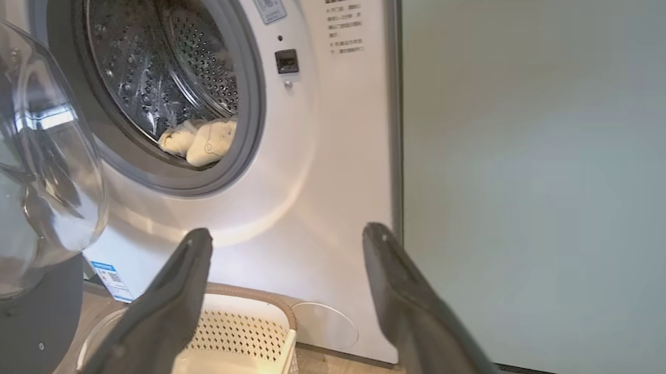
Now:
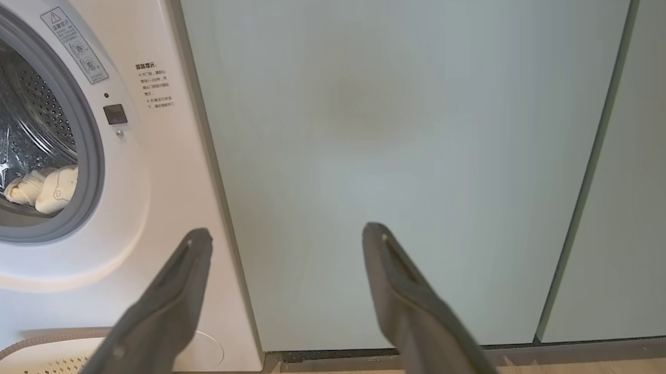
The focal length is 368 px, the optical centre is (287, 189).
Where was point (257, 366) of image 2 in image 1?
[392, 358]
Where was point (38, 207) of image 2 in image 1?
[189, 159]
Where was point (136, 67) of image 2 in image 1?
[325, 1]
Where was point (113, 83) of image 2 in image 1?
[290, 23]
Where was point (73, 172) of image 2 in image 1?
[226, 126]
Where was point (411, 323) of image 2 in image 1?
on the gripper
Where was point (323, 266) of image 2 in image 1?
[509, 266]
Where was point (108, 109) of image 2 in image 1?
[279, 55]
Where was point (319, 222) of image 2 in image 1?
[519, 213]
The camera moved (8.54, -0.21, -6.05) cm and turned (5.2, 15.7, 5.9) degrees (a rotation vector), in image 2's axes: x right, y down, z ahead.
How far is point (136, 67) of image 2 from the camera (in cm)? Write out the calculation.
Match in image 1: (325, 1)
Lens distortion: small
Corrected for the turn = (325, 1) rotated by (-5.2, -15.7, -5.9) degrees = (206, 41)
Disparity in x = 206 - 136 = 70 px
Pixels from centre = 206 - 287 = -81 px
Depth = (focal length · move right - pixels from centre · move ahead) / disparity = (368 · 8.54 - (-81) · (-6.05)) / 70 = (3142.72 - 490.05) / 70 = 2652.67 / 70 = 37.9 cm
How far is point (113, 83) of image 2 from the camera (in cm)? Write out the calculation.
Match in image 1: (290, 23)
Lens distortion: small
Corrected for the turn = (290, 23) rotated by (-5.2, -15.7, -5.9) degrees = (173, 62)
Disparity in x = 173 - 113 = 60 px
Pixels from centre = 173 - 287 = -114 px
Depth = (focal length · move right - pixels from centre · move ahead) / disparity = (368 · 8.54 - (-114) · (-6.05)) / 60 = (3142.72 - 689.7) / 60 = 2453.02 / 60 = 40.9 cm
